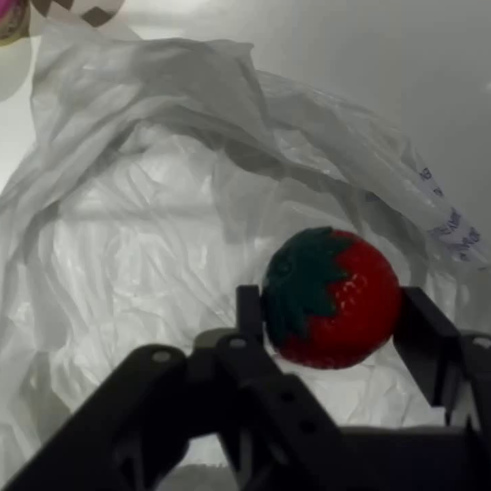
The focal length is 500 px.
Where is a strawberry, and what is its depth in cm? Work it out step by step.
Pixel: (333, 297)
Opposite edges: (315, 367), (347, 231)
Size in pixels = √((347 - 315)² + (367 - 231)²) = 140 px
Real size ≈ 4.5 cm
Depth = focal length · real size / size in pixels = 500 · 4.5 / 140 = 16.1 cm
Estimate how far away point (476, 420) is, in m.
0.09
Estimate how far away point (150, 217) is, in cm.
26.9
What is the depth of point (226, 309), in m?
0.28
